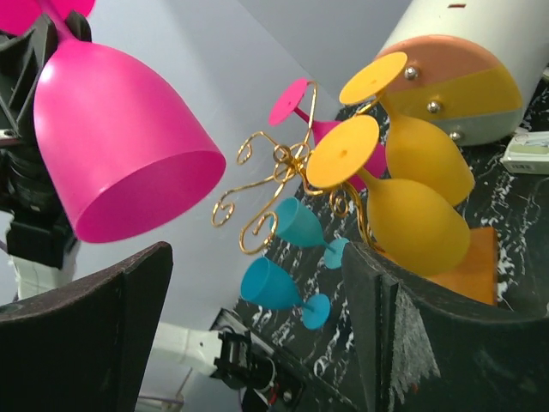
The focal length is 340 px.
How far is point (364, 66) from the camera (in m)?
0.903
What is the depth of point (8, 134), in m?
0.229
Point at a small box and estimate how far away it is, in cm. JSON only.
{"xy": [527, 152], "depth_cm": 48.7}
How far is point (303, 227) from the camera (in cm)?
63.2
